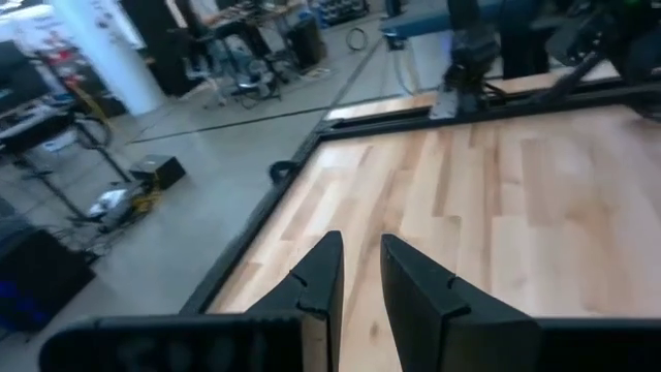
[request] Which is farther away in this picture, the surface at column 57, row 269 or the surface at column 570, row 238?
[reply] surface at column 57, row 269
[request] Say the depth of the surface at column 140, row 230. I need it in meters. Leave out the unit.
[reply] 2.73
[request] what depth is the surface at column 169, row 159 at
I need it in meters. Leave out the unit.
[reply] 3.23
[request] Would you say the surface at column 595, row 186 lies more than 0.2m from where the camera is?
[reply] yep
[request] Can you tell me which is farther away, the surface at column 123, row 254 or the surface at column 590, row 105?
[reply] surface at column 123, row 254
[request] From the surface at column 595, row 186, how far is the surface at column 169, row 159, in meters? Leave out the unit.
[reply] 3.40
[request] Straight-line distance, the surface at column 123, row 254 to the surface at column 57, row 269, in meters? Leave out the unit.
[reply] 0.41
